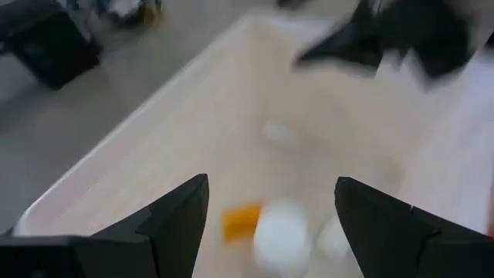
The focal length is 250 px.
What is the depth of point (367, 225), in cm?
8.0
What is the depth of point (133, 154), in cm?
26.3
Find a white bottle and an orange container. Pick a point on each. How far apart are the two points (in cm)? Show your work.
White bottle: at (279, 233), depth ≈ 23.7 cm
Orange container: at (241, 219), depth ≈ 35.4 cm
Gap across the image ≈ 4.6 cm
Depth gap = 35.4 − 23.7 = 11.7 cm
Straight-line distance = √(gap across the image² + depth gap²) = √(4.6² + 11.7²) = 12.6 cm
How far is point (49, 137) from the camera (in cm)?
175.8
